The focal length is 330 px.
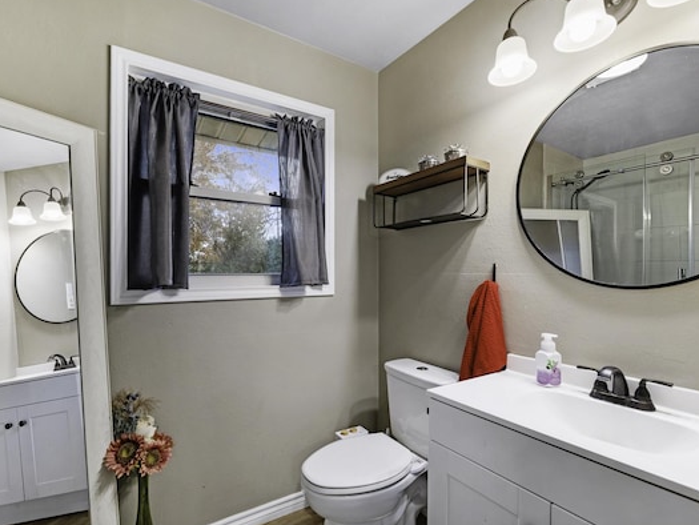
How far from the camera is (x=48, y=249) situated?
112 cm

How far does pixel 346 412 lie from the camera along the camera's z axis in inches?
76.8

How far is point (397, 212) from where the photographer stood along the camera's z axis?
201 centimetres

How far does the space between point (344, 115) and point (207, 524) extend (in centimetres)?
225

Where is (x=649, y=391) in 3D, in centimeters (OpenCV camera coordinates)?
(91, 39, 105)

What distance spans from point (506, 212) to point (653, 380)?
73 cm

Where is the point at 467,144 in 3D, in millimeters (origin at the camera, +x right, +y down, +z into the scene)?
(550, -550, 1586)

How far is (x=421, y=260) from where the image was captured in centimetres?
181

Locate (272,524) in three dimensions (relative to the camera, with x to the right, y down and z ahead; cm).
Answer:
(-40, 133, 165)

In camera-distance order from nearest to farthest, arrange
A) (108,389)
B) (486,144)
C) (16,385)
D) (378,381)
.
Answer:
(16,385), (108,389), (486,144), (378,381)

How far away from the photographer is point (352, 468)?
1340mm

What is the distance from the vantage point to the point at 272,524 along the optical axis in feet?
5.40

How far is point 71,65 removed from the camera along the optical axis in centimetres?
124

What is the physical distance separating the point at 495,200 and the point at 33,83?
1.87 m

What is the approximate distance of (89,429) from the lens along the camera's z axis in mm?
1160

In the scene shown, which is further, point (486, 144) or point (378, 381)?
point (378, 381)

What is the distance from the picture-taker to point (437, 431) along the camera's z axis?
1.11 metres

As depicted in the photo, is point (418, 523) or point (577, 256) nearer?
point (577, 256)

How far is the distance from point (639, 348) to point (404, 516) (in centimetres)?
112

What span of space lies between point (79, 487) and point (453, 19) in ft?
8.31

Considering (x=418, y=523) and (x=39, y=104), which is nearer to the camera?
(x=39, y=104)

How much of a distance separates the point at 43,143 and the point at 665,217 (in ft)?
6.77

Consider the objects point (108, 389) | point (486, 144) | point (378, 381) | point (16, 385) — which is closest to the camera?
point (16, 385)
